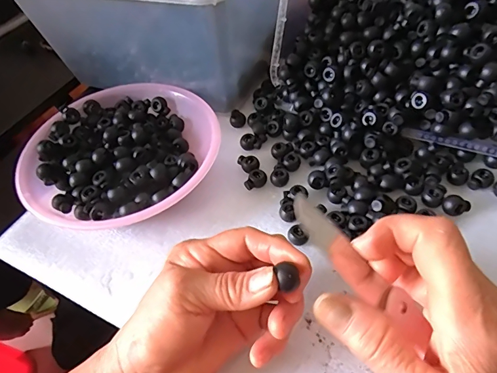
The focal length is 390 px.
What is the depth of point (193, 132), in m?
0.367
